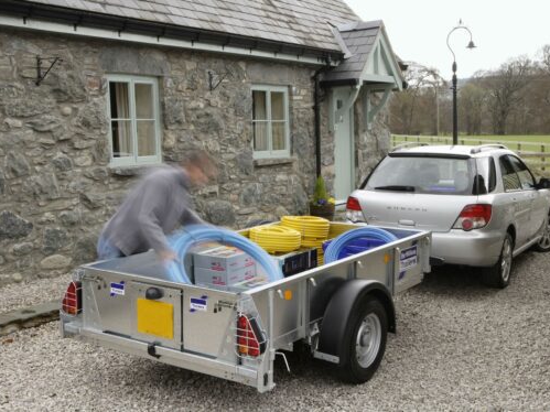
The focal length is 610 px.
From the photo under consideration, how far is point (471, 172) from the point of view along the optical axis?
281 inches

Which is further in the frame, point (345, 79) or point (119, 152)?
point (345, 79)

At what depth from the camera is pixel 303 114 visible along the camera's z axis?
12.2m

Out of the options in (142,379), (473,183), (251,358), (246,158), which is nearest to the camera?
(251,358)

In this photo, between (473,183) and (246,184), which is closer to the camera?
(473,183)

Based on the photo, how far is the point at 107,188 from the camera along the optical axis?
8.56 meters

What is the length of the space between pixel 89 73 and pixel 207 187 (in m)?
2.69

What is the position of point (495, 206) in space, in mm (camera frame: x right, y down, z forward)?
(2505, 6, 6931)

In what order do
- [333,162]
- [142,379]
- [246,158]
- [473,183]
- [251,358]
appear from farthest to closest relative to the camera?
1. [333,162]
2. [246,158]
3. [473,183]
4. [142,379]
5. [251,358]

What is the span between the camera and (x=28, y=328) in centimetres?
607

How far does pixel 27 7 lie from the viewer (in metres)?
7.25

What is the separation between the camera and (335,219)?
12512 millimetres

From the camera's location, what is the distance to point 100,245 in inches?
199

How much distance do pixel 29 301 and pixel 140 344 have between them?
3.19m

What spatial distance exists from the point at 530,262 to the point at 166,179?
628 cm

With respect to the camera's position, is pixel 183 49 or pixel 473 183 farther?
pixel 183 49

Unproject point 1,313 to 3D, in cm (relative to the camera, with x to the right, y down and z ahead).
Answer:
(-280, 110, 633)

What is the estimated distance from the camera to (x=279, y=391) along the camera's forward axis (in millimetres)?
4594

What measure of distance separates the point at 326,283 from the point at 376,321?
2.12ft

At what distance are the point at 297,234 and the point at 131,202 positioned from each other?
5.85 ft

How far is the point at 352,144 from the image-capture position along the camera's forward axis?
1414 cm

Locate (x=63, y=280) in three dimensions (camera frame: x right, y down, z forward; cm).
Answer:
(-267, 94, 779)

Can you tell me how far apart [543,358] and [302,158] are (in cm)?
762
